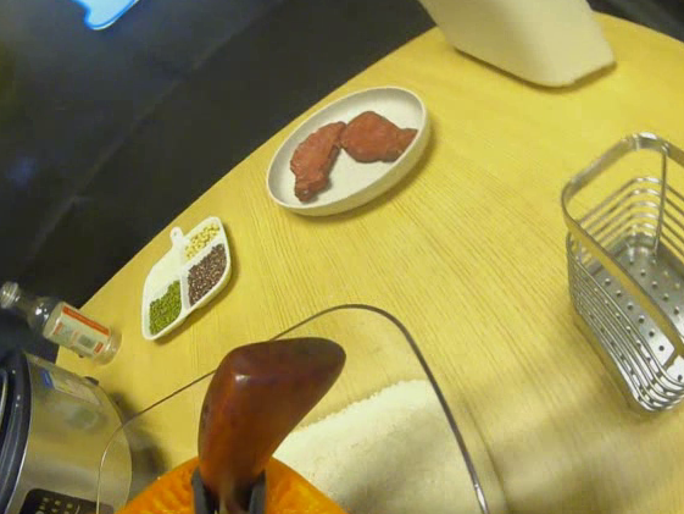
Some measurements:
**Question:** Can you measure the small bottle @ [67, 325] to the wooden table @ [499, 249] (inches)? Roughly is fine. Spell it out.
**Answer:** twenty inches

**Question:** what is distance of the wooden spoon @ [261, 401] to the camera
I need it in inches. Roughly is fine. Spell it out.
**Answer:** three inches

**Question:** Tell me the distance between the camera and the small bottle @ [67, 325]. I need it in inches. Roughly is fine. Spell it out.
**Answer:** sixteen inches

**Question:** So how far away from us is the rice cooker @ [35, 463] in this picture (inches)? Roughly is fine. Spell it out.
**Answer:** seven inches

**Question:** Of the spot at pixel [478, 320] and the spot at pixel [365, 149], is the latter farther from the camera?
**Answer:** yes

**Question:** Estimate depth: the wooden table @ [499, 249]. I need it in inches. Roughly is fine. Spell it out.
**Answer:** eleven inches

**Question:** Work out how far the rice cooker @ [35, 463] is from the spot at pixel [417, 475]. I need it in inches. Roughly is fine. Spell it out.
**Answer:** ten inches

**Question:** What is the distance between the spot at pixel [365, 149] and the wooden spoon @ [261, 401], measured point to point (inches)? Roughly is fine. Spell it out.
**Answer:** fifteen inches

